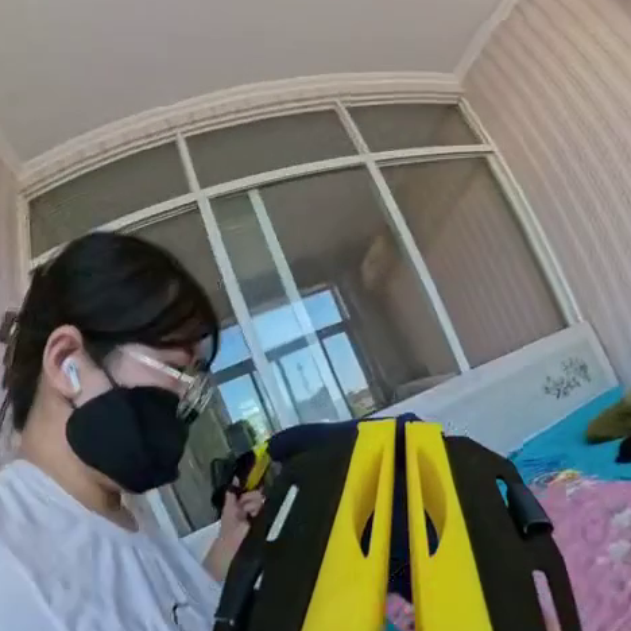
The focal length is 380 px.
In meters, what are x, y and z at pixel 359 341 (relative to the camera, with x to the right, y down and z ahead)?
(0.218, 0.129, 1.906)

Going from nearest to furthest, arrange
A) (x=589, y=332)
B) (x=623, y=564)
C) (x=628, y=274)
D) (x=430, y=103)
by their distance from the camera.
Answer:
(x=623, y=564)
(x=628, y=274)
(x=589, y=332)
(x=430, y=103)

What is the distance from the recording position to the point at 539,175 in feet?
6.73

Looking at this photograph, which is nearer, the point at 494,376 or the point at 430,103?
the point at 494,376

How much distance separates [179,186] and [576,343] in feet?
7.69

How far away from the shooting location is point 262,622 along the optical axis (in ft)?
0.17

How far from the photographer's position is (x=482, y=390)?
166.7 cm

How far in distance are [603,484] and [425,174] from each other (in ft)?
6.59

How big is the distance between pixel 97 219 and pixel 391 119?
70.48 inches

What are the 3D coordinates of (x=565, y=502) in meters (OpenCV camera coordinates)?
(0.773, 0.550, 0.890)

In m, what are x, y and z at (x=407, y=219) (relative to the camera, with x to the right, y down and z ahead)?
(0.523, -0.588, 2.217)

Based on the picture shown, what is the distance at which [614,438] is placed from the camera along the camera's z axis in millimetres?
1121

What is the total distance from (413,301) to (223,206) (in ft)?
3.63

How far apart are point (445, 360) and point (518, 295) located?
76.3cm

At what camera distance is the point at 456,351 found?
181.4 centimetres

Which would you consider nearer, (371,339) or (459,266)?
(371,339)

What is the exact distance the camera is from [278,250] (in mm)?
1935

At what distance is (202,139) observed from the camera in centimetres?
207.8

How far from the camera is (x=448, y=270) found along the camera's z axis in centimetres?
219.4

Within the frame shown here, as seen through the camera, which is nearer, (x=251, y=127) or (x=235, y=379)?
(x=235, y=379)

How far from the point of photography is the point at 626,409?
1176 millimetres

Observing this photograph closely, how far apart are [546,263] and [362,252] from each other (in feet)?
3.94

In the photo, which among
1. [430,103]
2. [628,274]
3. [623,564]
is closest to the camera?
[623,564]
